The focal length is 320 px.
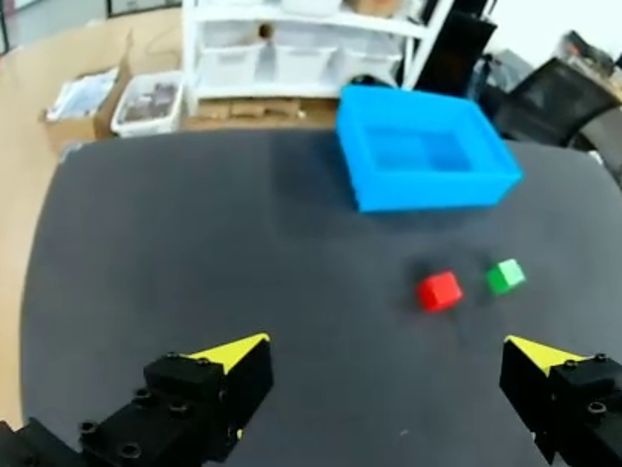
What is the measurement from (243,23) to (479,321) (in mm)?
1482

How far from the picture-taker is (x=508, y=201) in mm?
425

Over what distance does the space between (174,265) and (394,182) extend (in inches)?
9.63

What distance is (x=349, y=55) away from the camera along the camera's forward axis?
1.343m

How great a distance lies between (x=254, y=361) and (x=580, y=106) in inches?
59.16

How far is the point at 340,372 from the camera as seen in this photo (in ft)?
0.888

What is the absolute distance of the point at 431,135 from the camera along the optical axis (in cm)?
47.5

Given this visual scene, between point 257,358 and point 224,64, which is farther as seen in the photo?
point 224,64

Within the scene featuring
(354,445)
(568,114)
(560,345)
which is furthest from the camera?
(568,114)

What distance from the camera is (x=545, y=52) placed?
168.4 centimetres

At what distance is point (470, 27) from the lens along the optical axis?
1283mm

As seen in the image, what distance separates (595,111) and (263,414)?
156.5cm

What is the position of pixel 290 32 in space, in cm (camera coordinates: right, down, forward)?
(-15.1, -96.3, 133.5)

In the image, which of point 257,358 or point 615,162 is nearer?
point 257,358

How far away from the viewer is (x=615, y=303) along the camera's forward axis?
0.339 metres

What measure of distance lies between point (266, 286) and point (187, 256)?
8.6 cm

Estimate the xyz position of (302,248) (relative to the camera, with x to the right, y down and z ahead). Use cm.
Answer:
(-0.9, 1.6, 33.6)

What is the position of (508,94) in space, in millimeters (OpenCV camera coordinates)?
(783, -584, 1037)

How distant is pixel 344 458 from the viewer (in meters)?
0.228

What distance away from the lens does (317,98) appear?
1665 millimetres

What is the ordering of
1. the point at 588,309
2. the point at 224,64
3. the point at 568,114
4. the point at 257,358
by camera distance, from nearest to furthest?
1. the point at 257,358
2. the point at 588,309
3. the point at 568,114
4. the point at 224,64

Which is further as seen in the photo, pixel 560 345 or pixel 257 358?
pixel 560 345

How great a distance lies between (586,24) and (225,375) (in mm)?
3044
